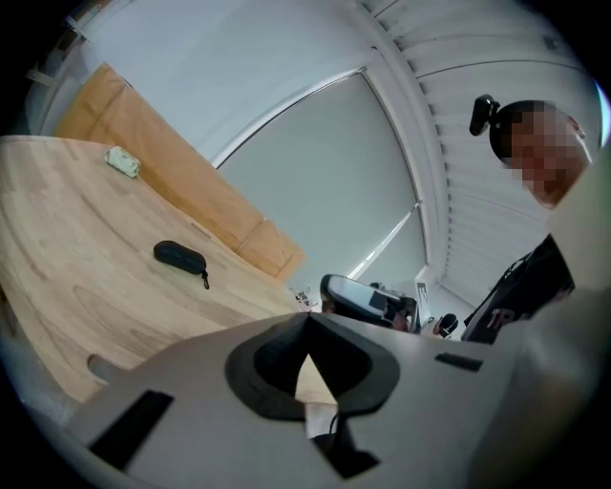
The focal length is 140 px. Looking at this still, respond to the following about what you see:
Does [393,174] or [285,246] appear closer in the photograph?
[285,246]

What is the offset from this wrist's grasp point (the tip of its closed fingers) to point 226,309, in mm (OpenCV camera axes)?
(-246, 147, 265)

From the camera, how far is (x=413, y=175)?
138.8 centimetres

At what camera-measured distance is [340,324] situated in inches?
3.32

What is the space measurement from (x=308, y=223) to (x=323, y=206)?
0.180 m

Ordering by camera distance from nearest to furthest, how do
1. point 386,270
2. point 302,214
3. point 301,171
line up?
1. point 301,171
2. point 302,214
3. point 386,270

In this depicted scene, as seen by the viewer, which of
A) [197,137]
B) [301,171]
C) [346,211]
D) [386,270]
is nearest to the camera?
[197,137]

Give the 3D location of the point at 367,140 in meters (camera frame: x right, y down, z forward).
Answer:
(0.543, -0.915, 1.067)

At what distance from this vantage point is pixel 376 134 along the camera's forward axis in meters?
1.072

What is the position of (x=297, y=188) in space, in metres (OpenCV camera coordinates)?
(-0.065, -0.404, 1.023)

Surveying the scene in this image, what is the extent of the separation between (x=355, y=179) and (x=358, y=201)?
20.4cm

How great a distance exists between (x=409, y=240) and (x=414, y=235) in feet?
0.513

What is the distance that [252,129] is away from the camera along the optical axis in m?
0.746

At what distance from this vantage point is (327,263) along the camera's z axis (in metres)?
1.399

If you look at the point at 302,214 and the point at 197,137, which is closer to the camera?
the point at 197,137

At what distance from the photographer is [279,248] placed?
875 millimetres

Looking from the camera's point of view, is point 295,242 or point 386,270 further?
point 386,270

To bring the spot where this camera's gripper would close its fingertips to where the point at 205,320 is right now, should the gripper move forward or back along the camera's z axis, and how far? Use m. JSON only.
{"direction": "forward", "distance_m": 0.175}

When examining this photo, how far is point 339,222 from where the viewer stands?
1.268m

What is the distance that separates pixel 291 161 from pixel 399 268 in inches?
83.00

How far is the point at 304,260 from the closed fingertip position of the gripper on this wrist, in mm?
877

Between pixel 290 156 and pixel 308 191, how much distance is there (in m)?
0.291

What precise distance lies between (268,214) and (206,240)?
1.664 ft

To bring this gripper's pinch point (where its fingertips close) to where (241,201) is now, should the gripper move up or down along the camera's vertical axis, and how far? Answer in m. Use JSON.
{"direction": "up", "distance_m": 0.271}

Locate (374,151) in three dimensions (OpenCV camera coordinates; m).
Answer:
(0.638, -0.856, 1.130)

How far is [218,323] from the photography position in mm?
309

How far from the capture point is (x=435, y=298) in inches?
87.80
